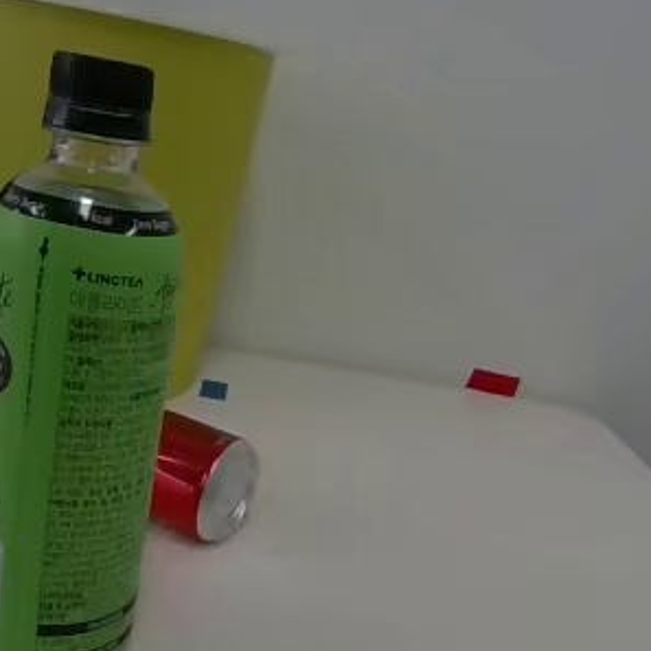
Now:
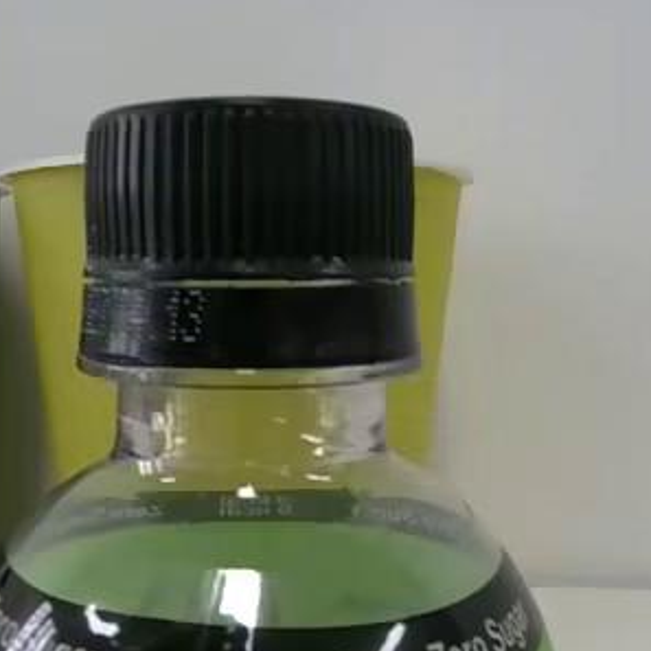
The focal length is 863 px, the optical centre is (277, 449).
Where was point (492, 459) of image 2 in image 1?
[283, 262]
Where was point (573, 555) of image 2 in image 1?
[331, 343]
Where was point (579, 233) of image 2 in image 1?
[368, 104]
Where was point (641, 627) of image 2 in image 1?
[362, 392]
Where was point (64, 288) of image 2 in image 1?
out of view
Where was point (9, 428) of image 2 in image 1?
out of view
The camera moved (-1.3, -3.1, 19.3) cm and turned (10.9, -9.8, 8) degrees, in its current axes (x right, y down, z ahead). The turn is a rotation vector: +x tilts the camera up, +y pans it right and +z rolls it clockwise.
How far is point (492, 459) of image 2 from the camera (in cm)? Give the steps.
Same point in image 1: (283, 262)
Lens distortion: small
Corrected for the turn = (283, 262) rotated by (-10.9, 9.8, -8) degrees = (416, 418)
Shift in x = 416 - 492 = -76 px
Pixels from centre = 416 - 277 = 139 px
Depth = (focal length * move right - pixels from centre * move ahead) / shift = (863 * (-1.3) - 139 * 19.3) / (-76) = (-1121.9 - 2682.7) / (-76) = -3804.6 / (-76) = 50.1 cm
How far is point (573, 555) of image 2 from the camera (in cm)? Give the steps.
Same point in image 1: (331, 343)
Lens distortion: small
Corrected for the turn = (331, 343) rotated by (-10.9, 9.8, -8) degrees = (477, 490)
Shift in x = 477 - 573 = -96 px
Pixels from centre = 477 - 277 = 200 px
Depth = (focal length * move right - pixels from centre * move ahead) / shift = (863 * (-1.3) - 200 * 19.3) / (-96) = (-1121.9 - 3860) / (-96) = -4981.9 / (-96) = 51.9 cm
